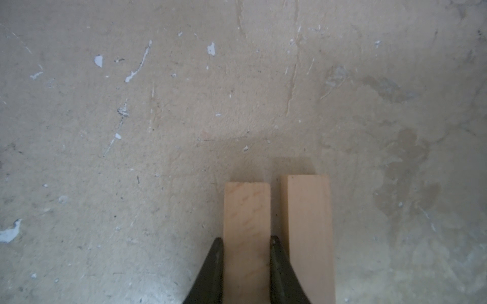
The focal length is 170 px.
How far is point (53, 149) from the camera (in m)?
0.101
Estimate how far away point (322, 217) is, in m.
0.094
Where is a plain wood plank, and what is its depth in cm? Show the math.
Position in the image: (246, 210)
Opposite edges: (223, 242), (269, 243)
Apparent size = sqrt((269 - 223)^2 + (243 - 242)^2) = 46 px
Physical size: about 2.3 cm
Distance = focal length * physical size / apparent size = 170 * 2.3 / 46 = 8.5 cm
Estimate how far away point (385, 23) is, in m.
0.127
